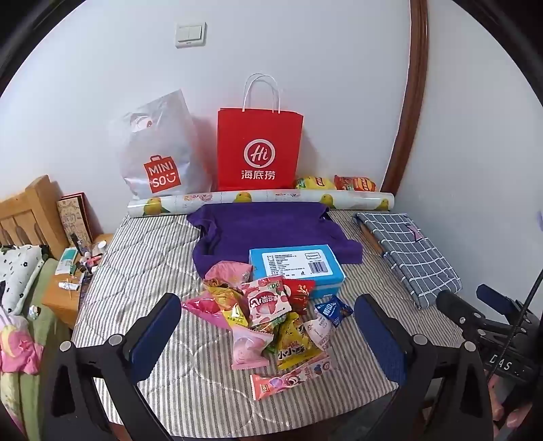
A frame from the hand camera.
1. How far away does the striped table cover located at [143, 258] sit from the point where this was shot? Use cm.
about 40.1 cm
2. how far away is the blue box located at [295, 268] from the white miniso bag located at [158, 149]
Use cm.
about 42.7 cm
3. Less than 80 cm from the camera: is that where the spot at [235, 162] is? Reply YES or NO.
YES
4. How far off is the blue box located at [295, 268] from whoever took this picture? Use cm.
about 34.3 cm
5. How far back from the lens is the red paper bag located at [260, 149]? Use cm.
about 52.6 cm
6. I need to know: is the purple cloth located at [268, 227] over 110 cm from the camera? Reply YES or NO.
NO
